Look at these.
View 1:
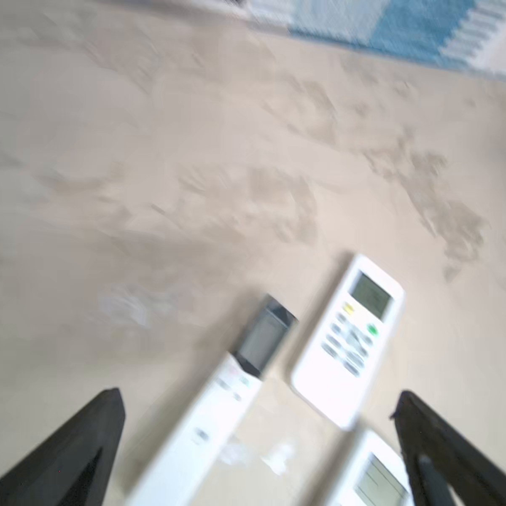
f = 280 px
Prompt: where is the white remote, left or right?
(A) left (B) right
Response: B

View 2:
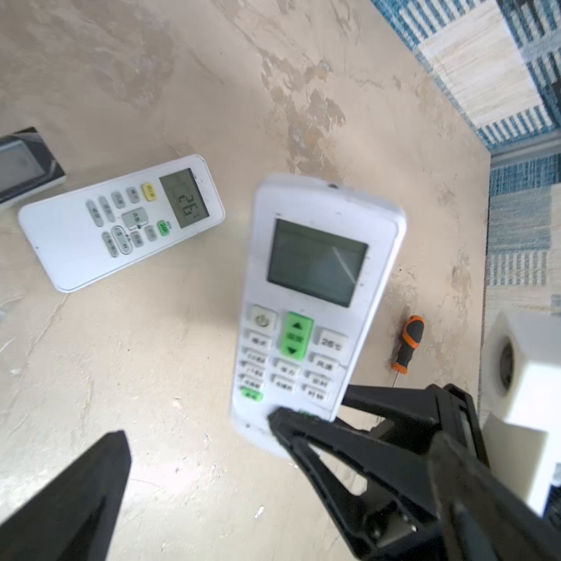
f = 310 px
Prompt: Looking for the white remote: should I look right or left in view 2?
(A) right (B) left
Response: B

